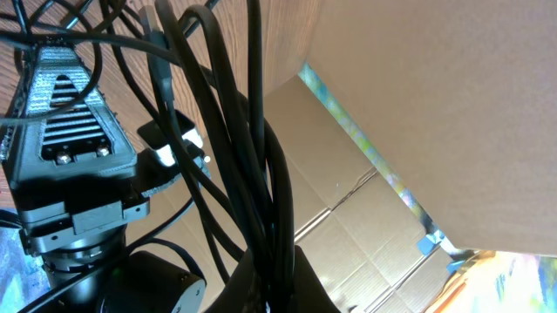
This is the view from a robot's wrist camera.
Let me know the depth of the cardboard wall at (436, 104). The distance from the camera to the cardboard wall at (436, 104) is 594 millimeters.
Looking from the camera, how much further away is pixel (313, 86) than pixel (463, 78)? The depth offset of pixel (313, 86) relative to pixel (463, 78) is 495 millimeters.
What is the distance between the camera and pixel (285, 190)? Along the camera's viewing axis, pixel (285, 190) is 86 millimeters out.
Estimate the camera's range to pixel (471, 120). The estimated depth of pixel (471, 120) from the camera is 547 millimeters.
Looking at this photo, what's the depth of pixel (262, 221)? Looking through the camera, pixel (262, 221) is about 83 millimeters away.
